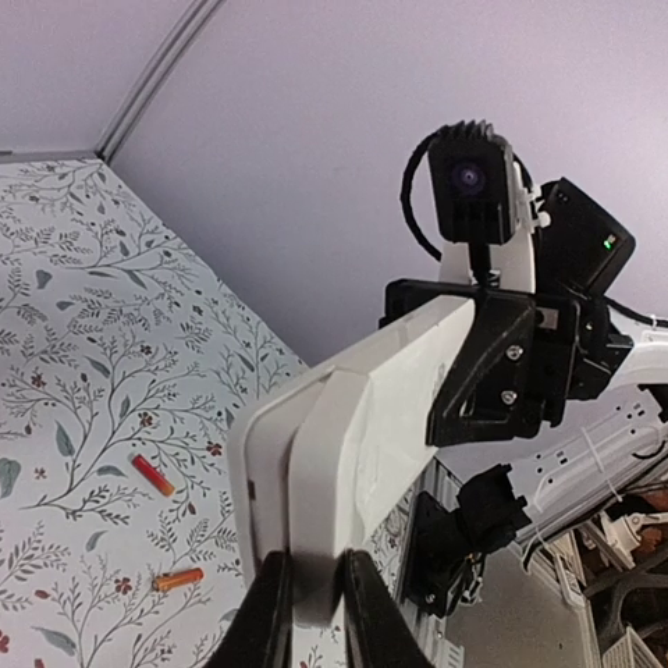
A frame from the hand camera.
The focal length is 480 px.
The straight-line distance between the gripper tips and the floral table cloth near (57,340) is 391 mm.
